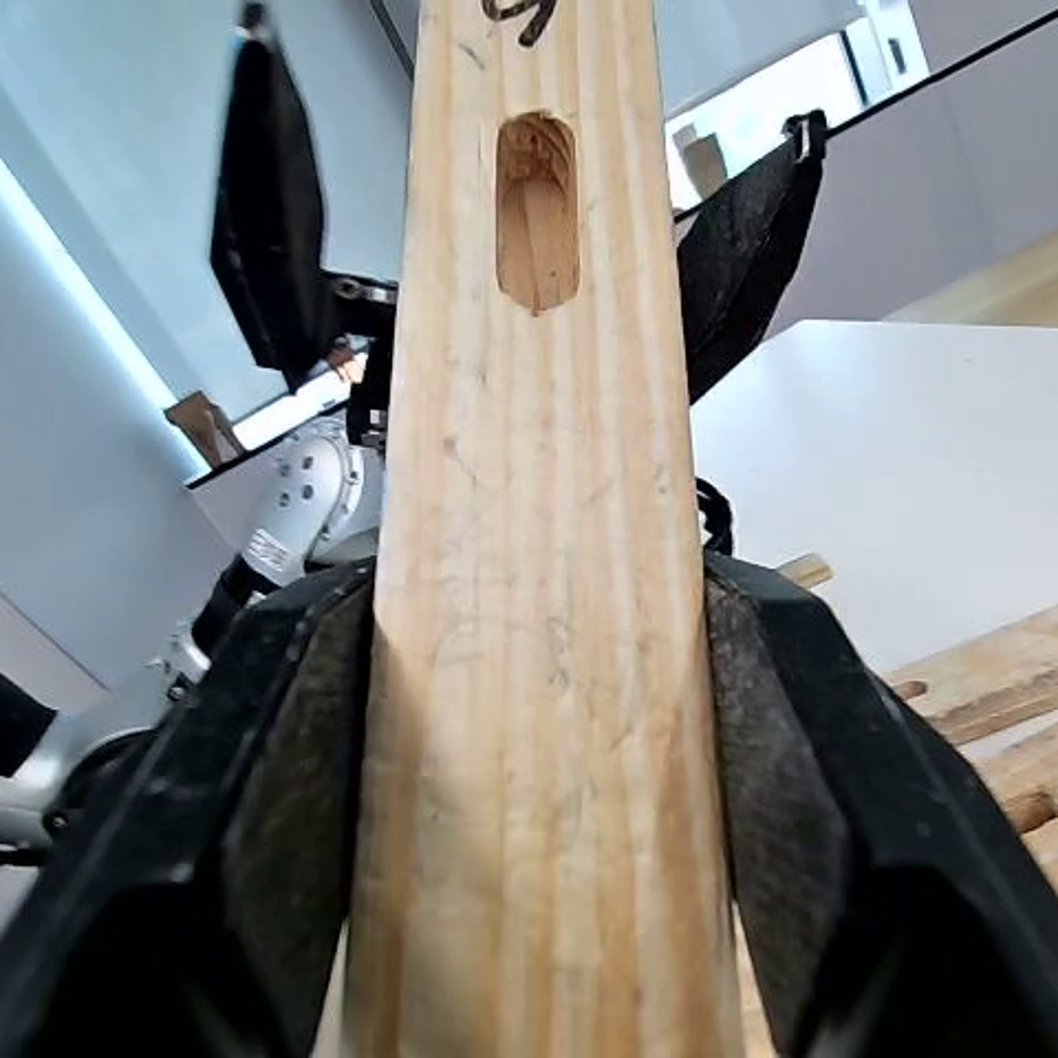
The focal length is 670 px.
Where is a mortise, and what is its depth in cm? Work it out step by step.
Pixel: (538, 210)
Edges: (497, 213), (576, 213)
Apparent span = 576 - 497 = 79 px
Actual span: about 1.3 cm
Depth = focal length * actual span / apparent span = 670 * 1.3 / 79 = 11.0 cm
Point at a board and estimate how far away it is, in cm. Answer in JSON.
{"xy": [538, 913], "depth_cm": 7.0}
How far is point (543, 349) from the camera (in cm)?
9.6
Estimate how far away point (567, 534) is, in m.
0.085
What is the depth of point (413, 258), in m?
0.103
